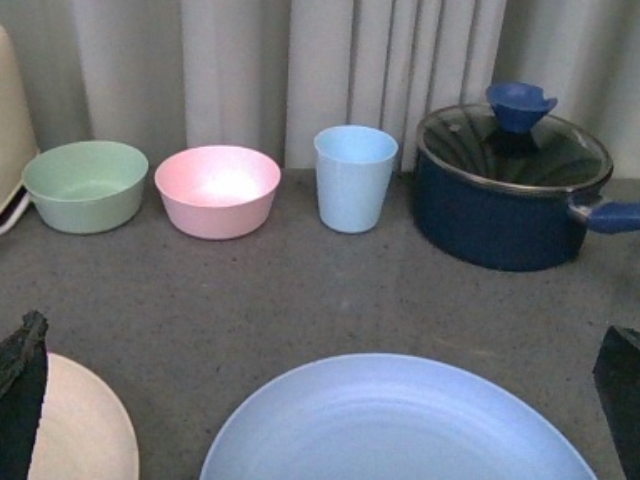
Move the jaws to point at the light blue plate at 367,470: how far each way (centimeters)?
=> 5.4 right, 27.1 down
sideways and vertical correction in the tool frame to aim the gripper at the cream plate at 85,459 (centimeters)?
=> 11.3 left, 25.9 down
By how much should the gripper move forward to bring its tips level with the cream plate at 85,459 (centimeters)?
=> 18.3
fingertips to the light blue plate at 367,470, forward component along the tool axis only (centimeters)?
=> 18.5
